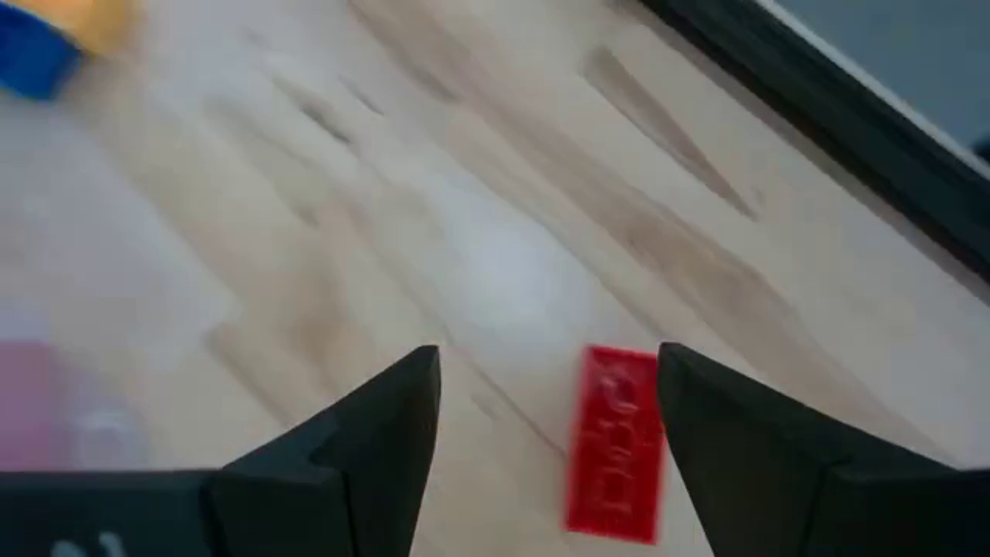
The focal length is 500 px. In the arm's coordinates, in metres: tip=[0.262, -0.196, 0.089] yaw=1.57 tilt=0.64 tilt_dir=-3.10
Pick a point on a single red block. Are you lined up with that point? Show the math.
Single red block: pixel (621, 441)
Going straight down, the gripper lands at: (536, 393)
Offset right in the picture ≈ 0.029 m
Offset up in the picture ≈ -0.018 m
Picture right, in the arm's axes = (cos(yaw), sin(yaw)) = (cos(1.57), sin(1.57)) = (0.001, 1.000)
Picture up, in the arm's axes = (-sin(yaw), cos(yaw)) = (-1.000, 0.001)
Move = offset right × picture right + offset up × picture up = 0.029 × (0.001, 1.000) + (-0.018) × (-1.000, 0.001) = (0.018, 0.029) m
Target = tip + move = (0.262, -0.196) + (0.018, 0.029) = (0.280, -0.167) m
Distance to move = √(0.018² + 0.029²) = 0.034 m
Lined up (within 0.02 m)? 0.034 ≥ 0.02, so no
